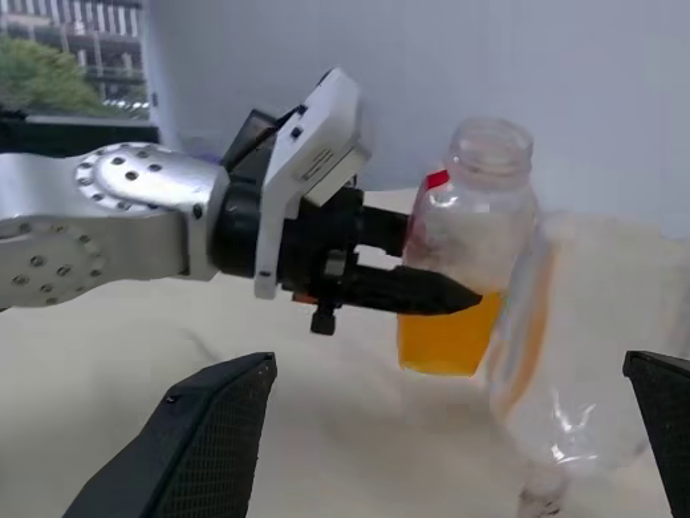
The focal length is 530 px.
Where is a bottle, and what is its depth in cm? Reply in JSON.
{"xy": [477, 205], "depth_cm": 24.8}
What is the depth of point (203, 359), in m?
0.381
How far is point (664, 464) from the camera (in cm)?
9.1
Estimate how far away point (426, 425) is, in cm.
34.5
